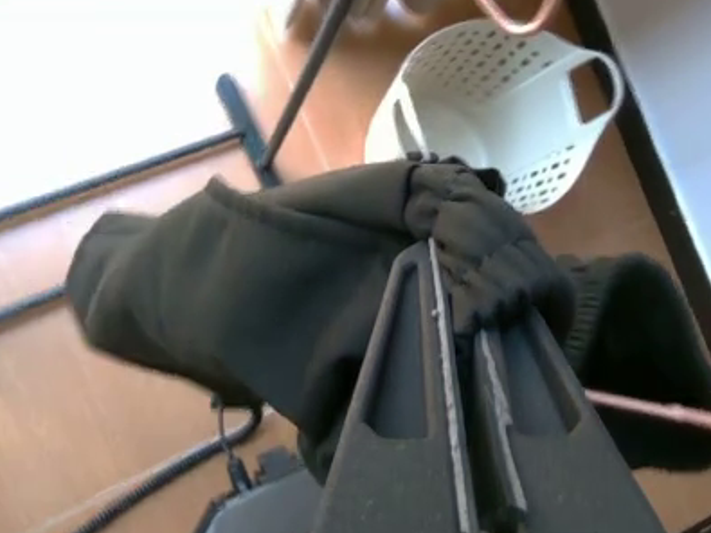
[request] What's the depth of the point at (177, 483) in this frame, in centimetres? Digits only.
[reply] 113.0
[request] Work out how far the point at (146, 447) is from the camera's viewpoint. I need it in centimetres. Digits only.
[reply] 110.1
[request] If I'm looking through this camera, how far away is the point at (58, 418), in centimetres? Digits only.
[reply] 106.4
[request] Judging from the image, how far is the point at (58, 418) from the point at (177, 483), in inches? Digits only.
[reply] 9.5
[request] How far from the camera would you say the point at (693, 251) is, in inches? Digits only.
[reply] 55.7
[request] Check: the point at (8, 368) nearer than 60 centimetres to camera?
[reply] nope
